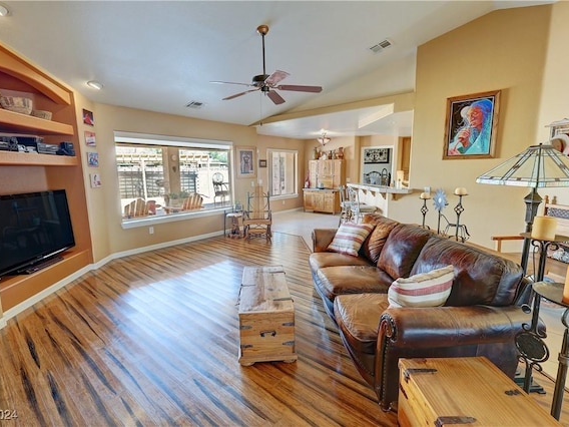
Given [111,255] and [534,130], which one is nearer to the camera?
[534,130]

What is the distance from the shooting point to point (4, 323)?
2.57m

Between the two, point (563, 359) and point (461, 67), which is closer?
point (563, 359)

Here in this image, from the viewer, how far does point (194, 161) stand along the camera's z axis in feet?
19.7

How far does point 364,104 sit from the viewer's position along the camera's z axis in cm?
515

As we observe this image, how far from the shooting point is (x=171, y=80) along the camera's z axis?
3.89 metres

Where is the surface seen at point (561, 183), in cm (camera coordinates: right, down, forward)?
(142, -15, 140)

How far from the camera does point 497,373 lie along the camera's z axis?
4.43 feet

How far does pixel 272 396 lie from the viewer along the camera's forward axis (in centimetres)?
177

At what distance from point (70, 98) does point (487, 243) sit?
607cm

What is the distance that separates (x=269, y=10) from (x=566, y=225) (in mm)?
3909

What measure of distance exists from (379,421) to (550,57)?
4.15 meters

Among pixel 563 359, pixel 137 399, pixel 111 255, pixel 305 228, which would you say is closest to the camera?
pixel 563 359

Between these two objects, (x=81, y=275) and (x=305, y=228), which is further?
(x=305, y=228)

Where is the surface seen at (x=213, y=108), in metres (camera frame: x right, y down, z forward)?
(-1.37, -2.01, 5.17)

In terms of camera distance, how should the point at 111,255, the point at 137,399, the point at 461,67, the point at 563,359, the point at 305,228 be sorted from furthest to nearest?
1. the point at 305,228
2. the point at 111,255
3. the point at 461,67
4. the point at 137,399
5. the point at 563,359

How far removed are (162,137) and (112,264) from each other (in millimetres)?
2399

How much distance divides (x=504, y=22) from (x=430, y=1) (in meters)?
1.13

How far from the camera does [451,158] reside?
3896 mm

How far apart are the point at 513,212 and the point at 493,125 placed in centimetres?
115

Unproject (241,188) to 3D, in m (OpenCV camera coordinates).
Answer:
(-1.06, -0.60, 6.62)

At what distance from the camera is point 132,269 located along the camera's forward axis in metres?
4.12

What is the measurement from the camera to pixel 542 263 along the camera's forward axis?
1432mm
